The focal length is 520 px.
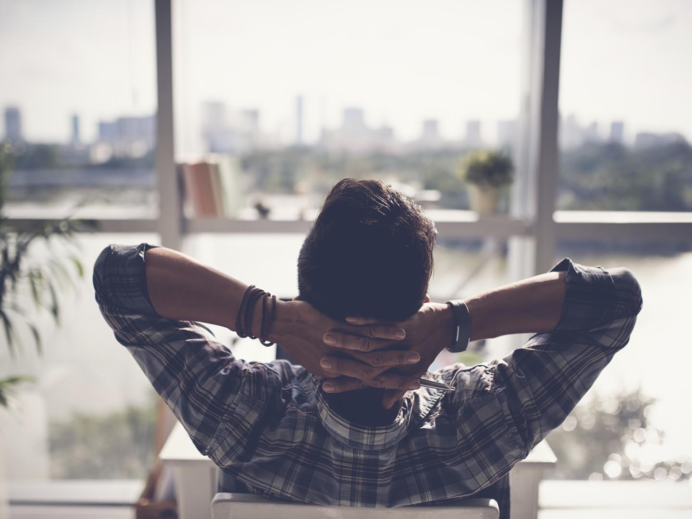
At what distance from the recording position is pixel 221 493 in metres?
0.86

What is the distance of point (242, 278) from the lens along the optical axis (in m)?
2.41

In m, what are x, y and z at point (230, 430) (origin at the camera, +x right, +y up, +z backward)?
(-0.20, -0.30, -0.91)

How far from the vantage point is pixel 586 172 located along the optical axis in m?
2.23

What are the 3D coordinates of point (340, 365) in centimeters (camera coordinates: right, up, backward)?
(-1, -18, -88)

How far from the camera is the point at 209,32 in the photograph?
2193 millimetres

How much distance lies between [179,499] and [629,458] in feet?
6.47

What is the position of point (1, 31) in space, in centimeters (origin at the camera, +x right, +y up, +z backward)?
(-143, 94, -215)

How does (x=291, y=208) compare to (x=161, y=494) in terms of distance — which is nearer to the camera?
(x=161, y=494)

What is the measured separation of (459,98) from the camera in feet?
7.30

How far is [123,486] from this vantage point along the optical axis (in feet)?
7.63

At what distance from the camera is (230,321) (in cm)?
94

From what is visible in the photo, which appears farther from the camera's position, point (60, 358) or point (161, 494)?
point (60, 358)

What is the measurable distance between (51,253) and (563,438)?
7.72ft

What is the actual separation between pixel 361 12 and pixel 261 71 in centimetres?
49

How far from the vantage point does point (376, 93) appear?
223 centimetres

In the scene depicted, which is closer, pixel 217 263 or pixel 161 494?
pixel 161 494

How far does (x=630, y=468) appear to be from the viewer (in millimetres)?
2301

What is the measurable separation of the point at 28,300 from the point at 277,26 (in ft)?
5.29

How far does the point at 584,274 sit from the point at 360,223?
44 centimetres

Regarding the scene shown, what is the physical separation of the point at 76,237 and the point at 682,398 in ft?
8.89
